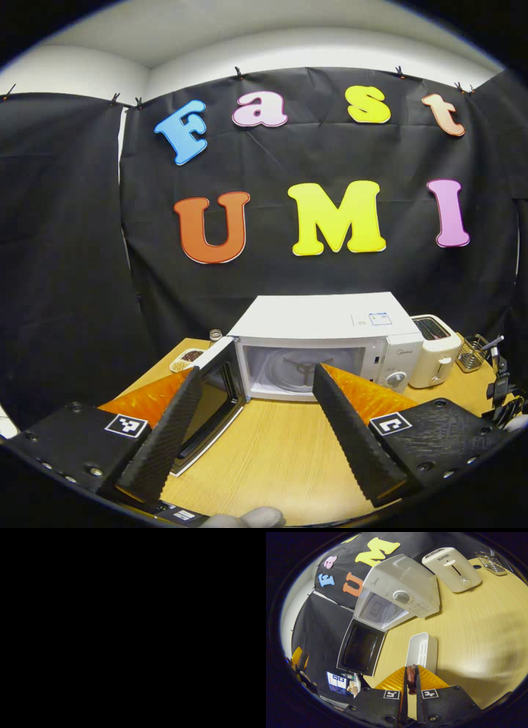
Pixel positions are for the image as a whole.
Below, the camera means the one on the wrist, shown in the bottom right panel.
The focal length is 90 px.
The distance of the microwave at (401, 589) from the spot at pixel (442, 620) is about 152 millimeters.
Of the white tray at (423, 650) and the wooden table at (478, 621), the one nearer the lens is the wooden table.
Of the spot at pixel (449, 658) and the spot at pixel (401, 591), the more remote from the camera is the spot at pixel (401, 591).
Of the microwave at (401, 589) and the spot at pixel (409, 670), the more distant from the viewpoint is the microwave at (401, 589).
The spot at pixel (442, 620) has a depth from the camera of 230 millimeters.
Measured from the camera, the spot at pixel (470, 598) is 162 millimeters away.
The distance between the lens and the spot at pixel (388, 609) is 570 millimeters.
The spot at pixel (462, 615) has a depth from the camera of 175 millimeters.
